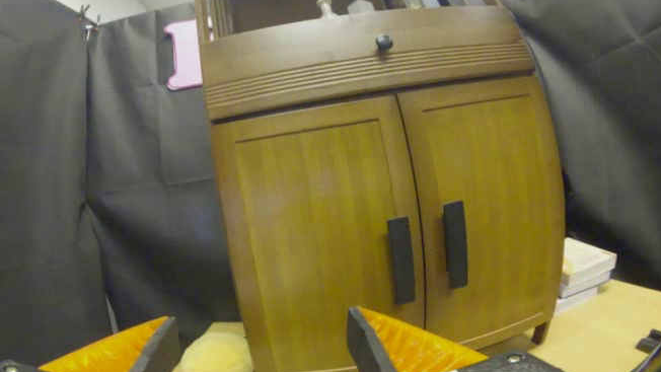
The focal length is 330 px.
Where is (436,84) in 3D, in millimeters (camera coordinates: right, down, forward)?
(185, -184, 501)

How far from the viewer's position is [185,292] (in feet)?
3.228

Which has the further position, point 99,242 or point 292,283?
point 99,242

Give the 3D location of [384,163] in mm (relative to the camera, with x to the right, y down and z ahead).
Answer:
(84, -37, 492)

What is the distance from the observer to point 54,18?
2.469ft

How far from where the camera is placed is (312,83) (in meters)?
0.484

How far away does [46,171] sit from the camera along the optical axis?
27.75 inches

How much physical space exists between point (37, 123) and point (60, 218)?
0.361 meters

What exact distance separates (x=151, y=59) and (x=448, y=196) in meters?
1.168

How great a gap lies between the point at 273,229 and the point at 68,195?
0.792 meters

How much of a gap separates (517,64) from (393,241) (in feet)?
1.394

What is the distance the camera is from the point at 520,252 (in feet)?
1.616

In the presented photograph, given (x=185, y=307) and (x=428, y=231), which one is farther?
(x=185, y=307)

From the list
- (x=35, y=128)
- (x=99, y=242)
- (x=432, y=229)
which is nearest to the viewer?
(x=432, y=229)

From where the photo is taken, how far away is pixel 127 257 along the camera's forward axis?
3.069ft

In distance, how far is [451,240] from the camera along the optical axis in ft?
1.477

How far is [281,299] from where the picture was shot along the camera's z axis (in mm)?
491

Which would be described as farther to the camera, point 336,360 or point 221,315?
point 221,315

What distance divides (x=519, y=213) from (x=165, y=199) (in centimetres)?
99.4

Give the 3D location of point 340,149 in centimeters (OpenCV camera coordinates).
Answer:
(1.5, -6.2, 48.8)

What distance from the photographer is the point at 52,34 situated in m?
0.749

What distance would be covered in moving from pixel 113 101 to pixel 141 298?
83.9cm

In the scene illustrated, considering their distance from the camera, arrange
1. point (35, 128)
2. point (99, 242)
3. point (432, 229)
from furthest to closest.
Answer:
1. point (99, 242)
2. point (35, 128)
3. point (432, 229)
